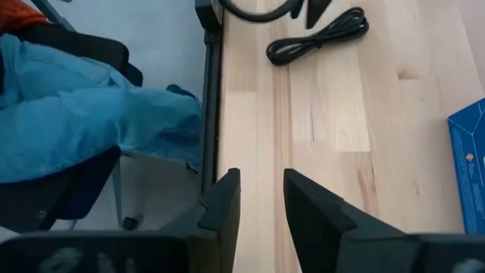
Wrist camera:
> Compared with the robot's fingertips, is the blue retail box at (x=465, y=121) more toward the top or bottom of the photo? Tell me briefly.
The blue retail box at (x=465, y=121) is nearer the top of the photo than the robot's fingertips.
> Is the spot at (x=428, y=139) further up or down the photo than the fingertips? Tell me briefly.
In the photo, the spot at (x=428, y=139) appears further up.
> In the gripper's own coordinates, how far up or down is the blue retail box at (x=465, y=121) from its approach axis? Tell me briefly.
It's 0.023 m down in the gripper's frame.
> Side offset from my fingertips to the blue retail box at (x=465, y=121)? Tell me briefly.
Best guess: 0.236 m to the right.
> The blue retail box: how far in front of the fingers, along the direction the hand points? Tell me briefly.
Close to 0.164 m.
